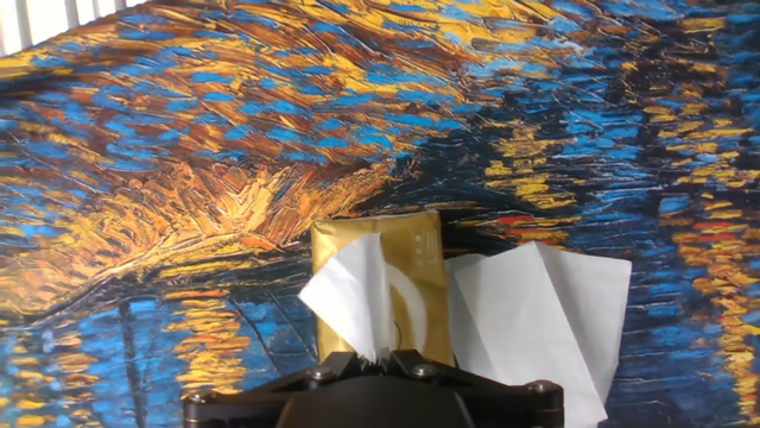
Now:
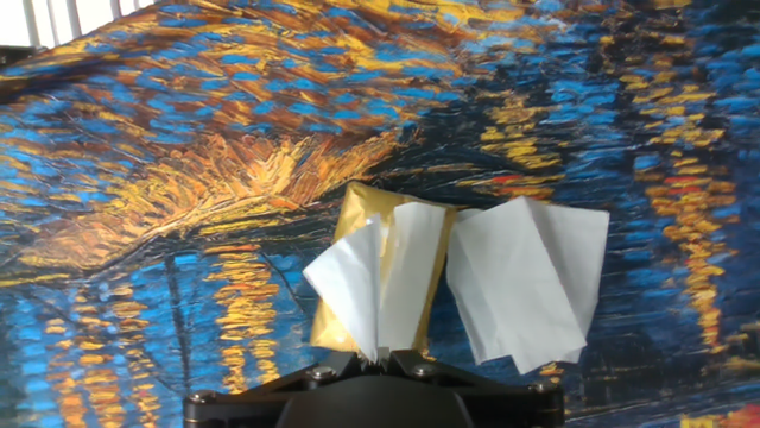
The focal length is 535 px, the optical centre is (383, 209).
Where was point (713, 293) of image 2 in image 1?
[749, 355]
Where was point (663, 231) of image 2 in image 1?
[692, 283]
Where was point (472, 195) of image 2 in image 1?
[474, 237]
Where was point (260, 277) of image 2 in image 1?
[228, 328]
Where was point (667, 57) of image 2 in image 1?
[697, 87]
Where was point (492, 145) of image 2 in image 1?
[498, 181]
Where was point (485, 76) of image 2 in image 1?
[490, 103]
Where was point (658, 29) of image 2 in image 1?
[687, 55]
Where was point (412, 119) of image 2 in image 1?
[407, 149]
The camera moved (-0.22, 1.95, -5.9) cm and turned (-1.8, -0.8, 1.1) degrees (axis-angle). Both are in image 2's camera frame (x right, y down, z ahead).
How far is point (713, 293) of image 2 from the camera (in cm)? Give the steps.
Same point in image 1: (749, 355)
Lens distortion: small
Corrected for the turn = (749, 355) rotated by (1.8, 0.8, -1.1) degrees = (760, 331)
Shift in x = 760 - 713 = 47 px
Pixels from centre = 760 - 383 = 377 px
Depth = (focal length * move right - pixels from centre * move ahead) / shift = (535 * (-0.22) - 377 * (-5.9)) / 47 = (-117.7 - (-2224.3)) / 47 = 2106.6 / 47 = 44.8 cm
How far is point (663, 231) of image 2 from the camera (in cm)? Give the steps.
Same point in image 1: (692, 283)
Lens distortion: small
Corrected for the turn = (692, 283) rotated by (1.8, 0.8, -1.1) degrees = (702, 260)
Shift in x = 702 - 663 = 39 px
Pixels from centre = 702 - 383 = 319 px
Depth = (focal length * move right - pixels from centre * move ahead) / shift = (535 * (-0.22) - 319 * (-5.9)) / 39 = (-117.7 - (-1882.1)) / 39 = 1764.4 / 39 = 45.2 cm
